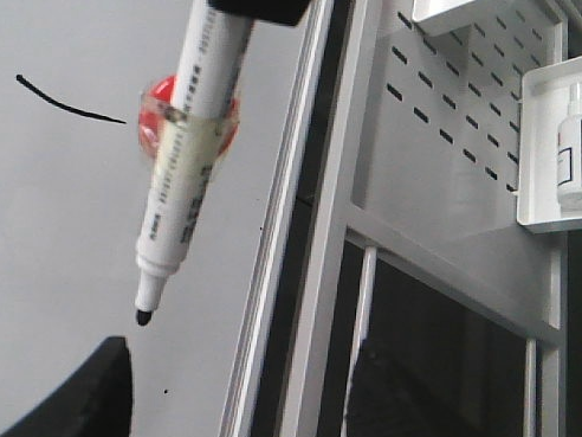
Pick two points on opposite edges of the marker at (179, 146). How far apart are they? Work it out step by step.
Physical size ≈ 1.5 cm
Edge pixels: (159, 142), (217, 156)
Apparent size = sqrt((217 - 159)^2 + (156 - 142)^2) = 60 px
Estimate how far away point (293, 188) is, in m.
0.398
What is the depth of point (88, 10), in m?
0.317
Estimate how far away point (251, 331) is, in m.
0.354
